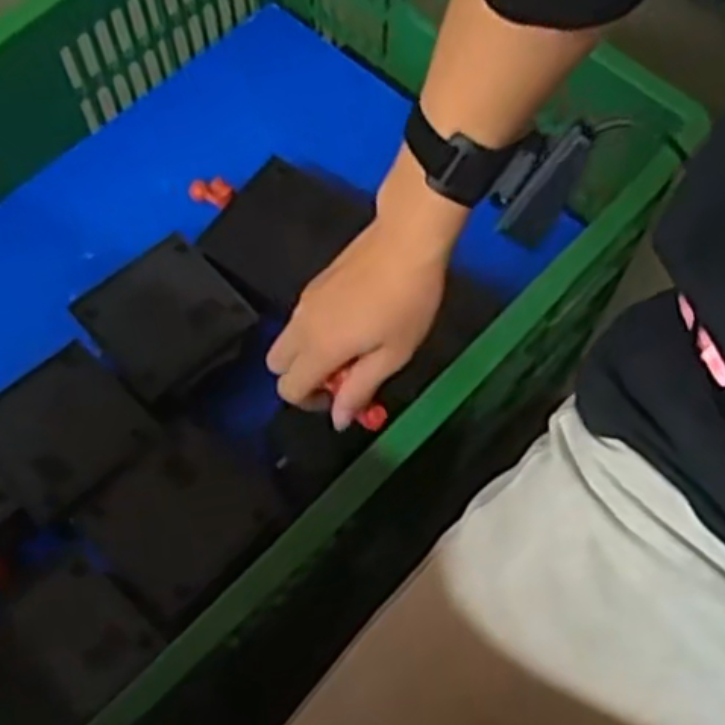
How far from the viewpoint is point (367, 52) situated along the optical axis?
2.996 ft

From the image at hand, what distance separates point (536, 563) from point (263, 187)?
0.462 metres

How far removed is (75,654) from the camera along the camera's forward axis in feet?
1.900

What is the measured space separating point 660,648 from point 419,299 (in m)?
0.238

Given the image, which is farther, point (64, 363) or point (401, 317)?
point (64, 363)

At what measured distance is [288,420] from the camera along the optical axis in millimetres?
628

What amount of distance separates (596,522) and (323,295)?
22.1cm

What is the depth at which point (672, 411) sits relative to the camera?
0.401 meters

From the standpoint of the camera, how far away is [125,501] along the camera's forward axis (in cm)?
64.7

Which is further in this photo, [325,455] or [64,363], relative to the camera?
[64,363]

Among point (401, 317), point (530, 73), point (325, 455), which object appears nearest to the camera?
point (530, 73)

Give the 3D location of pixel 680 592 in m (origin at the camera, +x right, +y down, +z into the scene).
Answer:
(0.131, 0.095, 0.385)

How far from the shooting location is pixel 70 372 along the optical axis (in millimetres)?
693

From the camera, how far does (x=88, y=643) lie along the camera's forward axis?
58.5 centimetres

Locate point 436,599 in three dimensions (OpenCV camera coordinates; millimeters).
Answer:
(34, 110, 431)

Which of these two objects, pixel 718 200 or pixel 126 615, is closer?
pixel 718 200

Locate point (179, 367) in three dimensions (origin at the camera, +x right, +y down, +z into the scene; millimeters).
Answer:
(-135, 4, 690)

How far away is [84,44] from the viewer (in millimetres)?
812

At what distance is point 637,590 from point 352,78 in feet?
2.121

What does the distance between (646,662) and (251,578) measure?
243 millimetres

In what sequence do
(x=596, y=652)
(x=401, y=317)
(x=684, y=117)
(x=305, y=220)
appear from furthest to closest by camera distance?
(x=305, y=220) > (x=684, y=117) > (x=401, y=317) > (x=596, y=652)

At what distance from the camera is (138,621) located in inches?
23.38

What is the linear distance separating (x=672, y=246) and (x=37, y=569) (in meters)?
0.465
